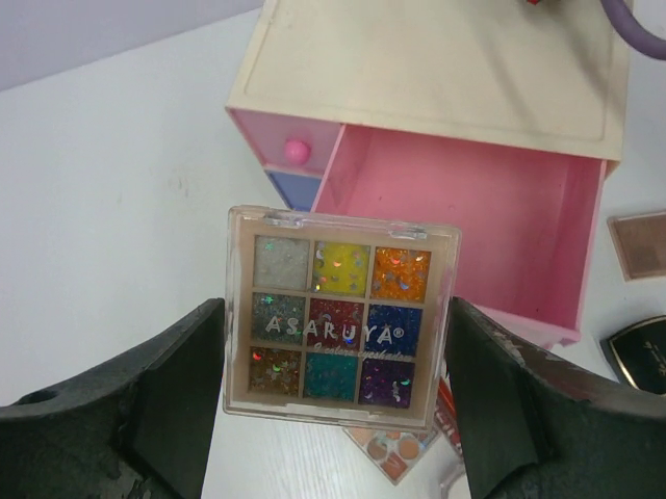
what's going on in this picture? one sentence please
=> a gripper with two dark fingers is holding a clear case of colourful glitter squares in front of a small drawer unit with an open pink drawer.
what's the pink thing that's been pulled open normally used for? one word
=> storage
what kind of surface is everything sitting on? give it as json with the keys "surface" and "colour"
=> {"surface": "plain flat surface", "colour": "white"}
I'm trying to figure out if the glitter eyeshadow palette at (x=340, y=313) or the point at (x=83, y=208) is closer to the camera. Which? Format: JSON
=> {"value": "glitter eyeshadow palette"}
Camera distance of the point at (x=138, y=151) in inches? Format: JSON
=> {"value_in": 23}
